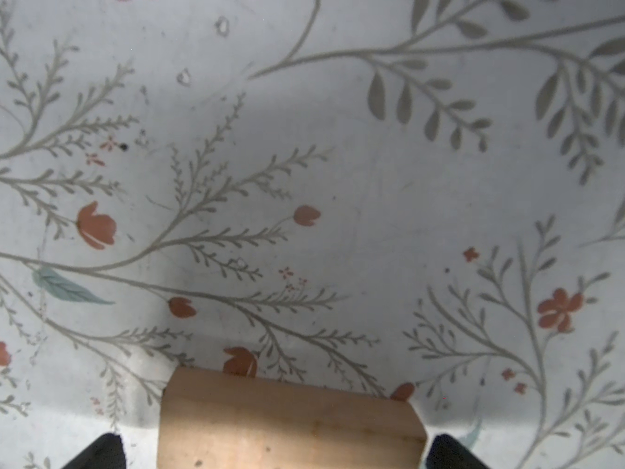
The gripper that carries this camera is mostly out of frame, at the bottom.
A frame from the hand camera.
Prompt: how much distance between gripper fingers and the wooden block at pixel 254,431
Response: 1.3 cm

